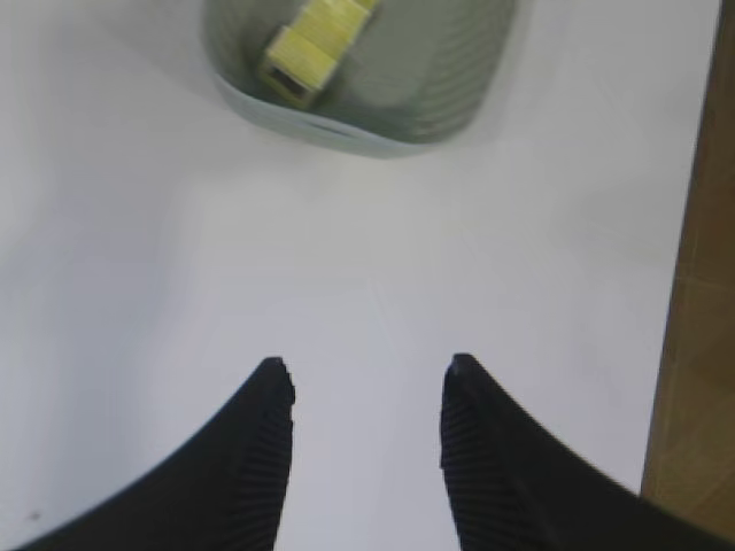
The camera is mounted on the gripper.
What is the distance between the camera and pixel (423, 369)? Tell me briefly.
The estimated depth of pixel (423, 369) from the camera is 37.0 centimeters.
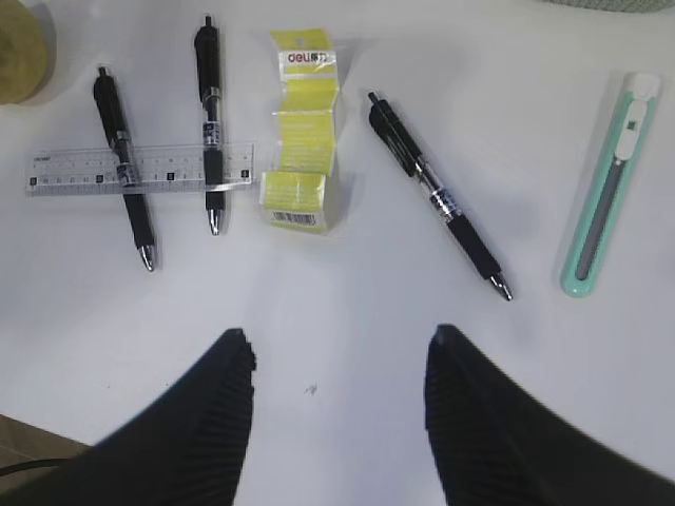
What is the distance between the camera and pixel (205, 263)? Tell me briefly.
The estimated depth of pixel (205, 263) from the camera is 33.2 centimeters.
